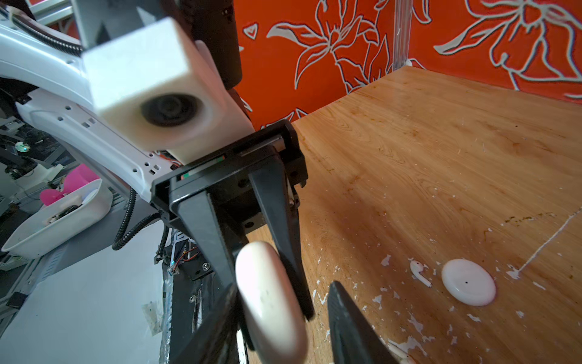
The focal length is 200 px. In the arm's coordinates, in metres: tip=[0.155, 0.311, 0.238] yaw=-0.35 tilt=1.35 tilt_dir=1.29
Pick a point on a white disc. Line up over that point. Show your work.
White disc: pixel (467, 281)
Going straight down, the gripper lands at: (281, 292)
Offset right in the picture ≈ 0.167 m
Offset up in the picture ≈ 0.066 m
Picture right, in the arm's axes = (cos(yaw), sin(yaw)) = (cos(-0.35), sin(-0.35)) = (0.939, -0.343)
Picture up, in the arm's axes = (-sin(yaw), cos(yaw)) = (0.343, 0.939)
Move = offset right * picture right + offset up * picture up = 0.167 * (0.939, -0.343) + 0.066 * (0.343, 0.939) = (0.179, 0.005) m
New position = tip + move = (0.155, 0.311) + (0.179, 0.005) = (0.334, 0.316) m
Length of the move = sqrt(0.179^2 + 0.005^2) = 0.179 m
Already lined up (within 0.02 m)? 0.179 >= 0.02, so no
